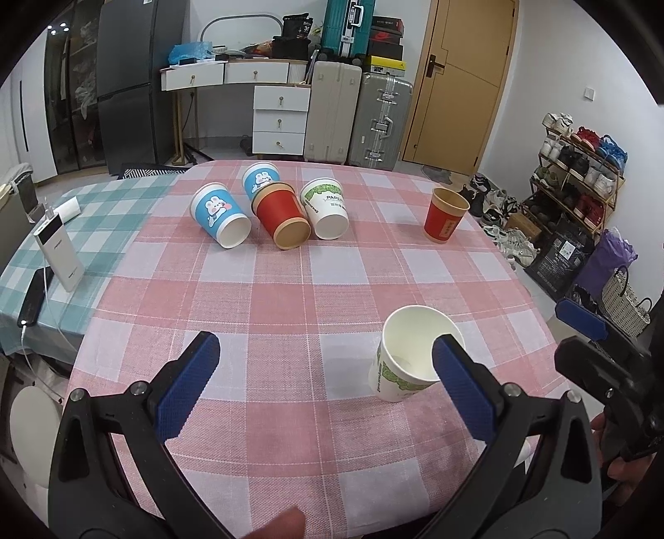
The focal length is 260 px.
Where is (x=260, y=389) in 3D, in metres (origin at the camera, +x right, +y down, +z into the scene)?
(-0.063, 0.125, 0.220)

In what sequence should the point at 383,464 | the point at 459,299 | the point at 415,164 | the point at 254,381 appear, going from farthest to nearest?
the point at 415,164
the point at 459,299
the point at 254,381
the point at 383,464

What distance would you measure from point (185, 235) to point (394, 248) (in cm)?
34.3

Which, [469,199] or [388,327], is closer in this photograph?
[388,327]

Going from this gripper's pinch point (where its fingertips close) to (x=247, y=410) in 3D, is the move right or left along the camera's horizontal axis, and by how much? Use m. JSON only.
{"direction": "left", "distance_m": 0.073}

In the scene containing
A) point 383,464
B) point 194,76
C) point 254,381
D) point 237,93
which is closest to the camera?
point 383,464

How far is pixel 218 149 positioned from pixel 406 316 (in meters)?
2.207

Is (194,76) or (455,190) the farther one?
(455,190)

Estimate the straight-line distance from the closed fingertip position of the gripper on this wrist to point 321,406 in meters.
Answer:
0.135

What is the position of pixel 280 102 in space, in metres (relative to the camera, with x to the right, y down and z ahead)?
(-0.284, -1.008, 1.385)

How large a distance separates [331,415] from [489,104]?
295.5 centimetres

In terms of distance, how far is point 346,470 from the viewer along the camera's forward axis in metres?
0.169

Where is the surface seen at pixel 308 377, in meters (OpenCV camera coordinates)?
(-0.017, 0.117, 0.237)

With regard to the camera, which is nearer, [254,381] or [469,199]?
[254,381]

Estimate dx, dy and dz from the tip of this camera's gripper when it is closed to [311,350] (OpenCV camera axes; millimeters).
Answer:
(-14, 61, 130)

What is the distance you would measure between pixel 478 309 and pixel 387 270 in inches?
6.22

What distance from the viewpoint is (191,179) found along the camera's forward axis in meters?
0.511

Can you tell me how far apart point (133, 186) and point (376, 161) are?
4.975ft

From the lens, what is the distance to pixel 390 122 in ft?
4.928

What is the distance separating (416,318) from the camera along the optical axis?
0.704 feet

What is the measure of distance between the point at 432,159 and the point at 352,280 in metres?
2.455

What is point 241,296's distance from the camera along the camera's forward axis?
0.299 metres

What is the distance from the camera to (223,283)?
1.020ft

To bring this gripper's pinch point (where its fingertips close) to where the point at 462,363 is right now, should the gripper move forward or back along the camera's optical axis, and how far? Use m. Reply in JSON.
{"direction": "back", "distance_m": 0.045}

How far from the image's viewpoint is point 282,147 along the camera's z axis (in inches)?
64.01

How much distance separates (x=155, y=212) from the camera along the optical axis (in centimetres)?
40.4

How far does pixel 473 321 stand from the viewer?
31.7 centimetres
